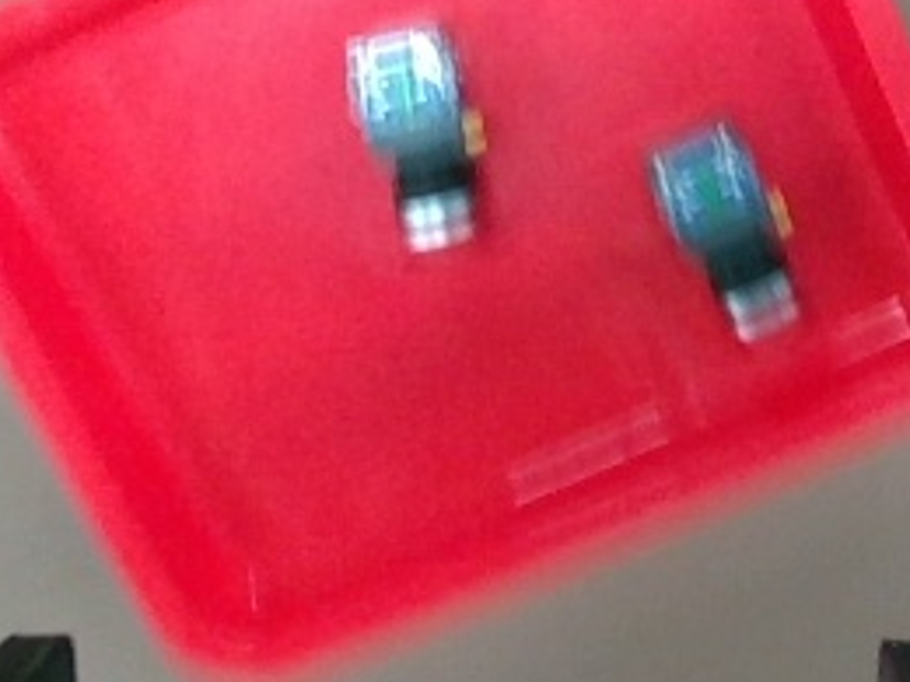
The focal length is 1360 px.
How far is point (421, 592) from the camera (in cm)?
49.4
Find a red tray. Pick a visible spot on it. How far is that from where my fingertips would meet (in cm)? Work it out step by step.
Where the fingertips would meet: pixel (482, 671), depth ≈ 16.4 cm
Red tray: pixel (138, 354), depth ≈ 50.4 cm
Ahead = object depth - fingertip depth = 50.4 - 16.4 = 34.0 cm
Right of the fingertips ≈ -14.9 cm
Down from the fingertips ≈ 1.1 cm
Straight-line distance = √(ahead² + right² + down²) = √(34.0² + (-14.9)² + 1.1²) = 37.1 cm
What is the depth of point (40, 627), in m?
0.529
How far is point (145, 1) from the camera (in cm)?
47.5
